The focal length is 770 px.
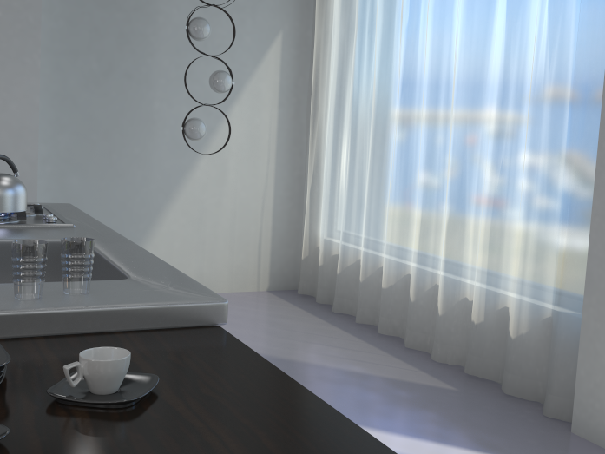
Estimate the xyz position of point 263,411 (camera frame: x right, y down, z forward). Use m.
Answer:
(-0.06, 0.29, 1.21)

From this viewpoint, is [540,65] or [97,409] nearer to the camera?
[97,409]

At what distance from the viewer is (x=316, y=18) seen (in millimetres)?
6053

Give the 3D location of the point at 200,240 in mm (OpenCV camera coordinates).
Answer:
(-809, 109, 6173)

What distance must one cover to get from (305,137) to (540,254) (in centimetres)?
300

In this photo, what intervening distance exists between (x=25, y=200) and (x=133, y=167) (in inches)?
120

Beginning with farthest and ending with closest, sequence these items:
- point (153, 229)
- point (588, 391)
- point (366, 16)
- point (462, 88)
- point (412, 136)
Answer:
point (153, 229) > point (366, 16) > point (412, 136) > point (462, 88) > point (588, 391)

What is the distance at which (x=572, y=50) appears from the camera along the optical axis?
3677mm

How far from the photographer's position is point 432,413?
3.70 m

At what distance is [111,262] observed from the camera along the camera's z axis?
2162 millimetres

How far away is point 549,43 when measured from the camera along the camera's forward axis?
12.2ft

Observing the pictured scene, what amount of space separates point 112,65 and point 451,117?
2.63 meters

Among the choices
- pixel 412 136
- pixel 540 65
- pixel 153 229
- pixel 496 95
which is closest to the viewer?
pixel 540 65

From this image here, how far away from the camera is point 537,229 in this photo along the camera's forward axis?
12.6 ft

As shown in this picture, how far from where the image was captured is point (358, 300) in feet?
17.7

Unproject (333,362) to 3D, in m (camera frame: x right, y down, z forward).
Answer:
(0.18, 0.79, 4.49)

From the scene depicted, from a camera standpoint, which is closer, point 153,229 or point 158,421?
point 158,421

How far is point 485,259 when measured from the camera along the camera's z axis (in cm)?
417

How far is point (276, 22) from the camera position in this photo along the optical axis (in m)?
6.21

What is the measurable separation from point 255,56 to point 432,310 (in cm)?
264

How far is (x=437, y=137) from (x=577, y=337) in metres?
1.57

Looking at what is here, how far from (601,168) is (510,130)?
2.48 ft

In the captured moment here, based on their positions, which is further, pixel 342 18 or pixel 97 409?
pixel 342 18
